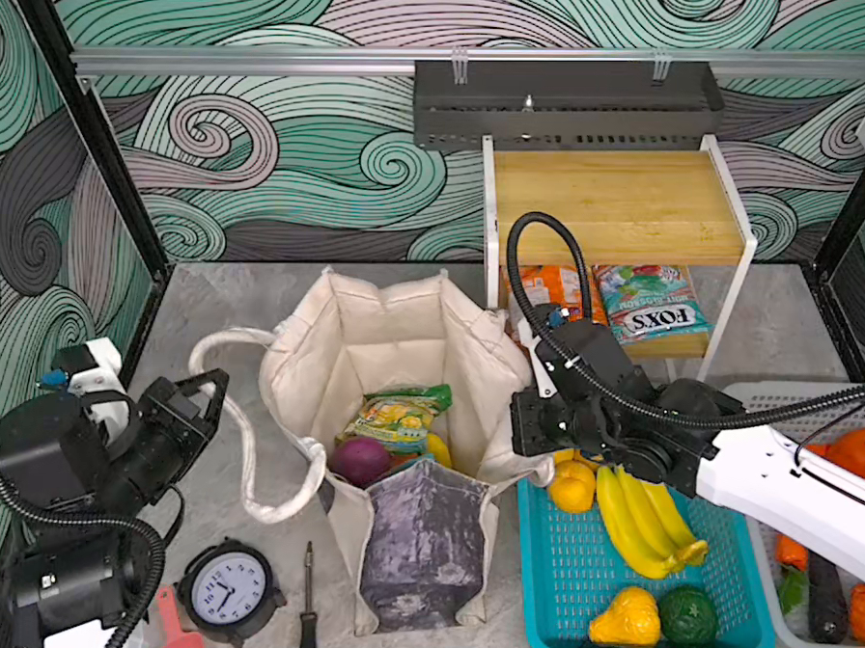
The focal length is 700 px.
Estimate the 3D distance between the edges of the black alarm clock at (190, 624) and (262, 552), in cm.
10.9
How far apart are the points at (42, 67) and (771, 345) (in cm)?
114.4
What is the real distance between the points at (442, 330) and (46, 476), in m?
0.468
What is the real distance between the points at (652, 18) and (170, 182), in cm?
78.4
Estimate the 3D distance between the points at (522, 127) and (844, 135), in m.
0.538
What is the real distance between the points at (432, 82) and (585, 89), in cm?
21.2
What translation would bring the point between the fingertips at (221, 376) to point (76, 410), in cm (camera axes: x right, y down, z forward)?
-3.9, 1.0, -19.2
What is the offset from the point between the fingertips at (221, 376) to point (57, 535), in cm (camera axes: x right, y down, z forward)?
-5.3, 10.0, -19.1
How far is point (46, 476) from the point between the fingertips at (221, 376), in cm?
22.6
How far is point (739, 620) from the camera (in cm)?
78.8
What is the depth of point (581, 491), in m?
0.900
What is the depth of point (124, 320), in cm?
116.7
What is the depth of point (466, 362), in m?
0.835
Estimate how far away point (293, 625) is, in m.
0.844
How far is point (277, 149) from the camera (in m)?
1.101
